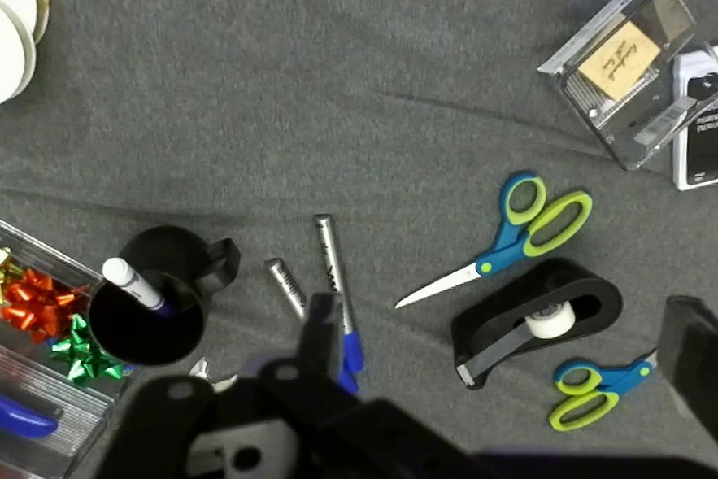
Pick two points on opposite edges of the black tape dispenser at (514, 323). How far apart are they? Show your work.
Physical size ≈ 15.4 cm
Opposite edges: (454, 352), (606, 280)
Size in pixels = sqrt((606 - 454)^2 + (352 - 280)^2) = 168 px
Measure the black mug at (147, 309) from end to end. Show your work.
Physical size ≈ 11.7 cm
Opposite edges: (120, 359), (191, 230)
Size in pixels = sqrt((191 - 120)^2 + (359 - 230)^2) = 147 px
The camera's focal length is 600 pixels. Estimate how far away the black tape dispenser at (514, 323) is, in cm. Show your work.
Depth = focal length * physical size / size in pixels = 600 * 15.4 / 168 = 55.0 cm
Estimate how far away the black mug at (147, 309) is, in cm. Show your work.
Depth = focal length * physical size / size in pixels = 600 * 11.7 / 147 = 47.8 cm
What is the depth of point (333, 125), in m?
0.502
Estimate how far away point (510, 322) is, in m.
0.560
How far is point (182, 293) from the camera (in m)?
0.470
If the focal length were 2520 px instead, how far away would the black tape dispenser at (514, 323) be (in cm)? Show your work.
Depth = focal length * physical size / size in pixels = 2520 * 15.4 / 168 = 231.0 cm
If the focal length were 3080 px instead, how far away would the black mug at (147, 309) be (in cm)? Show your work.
Depth = focal length * physical size / size in pixels = 3080 * 11.7 / 147 = 245.1 cm
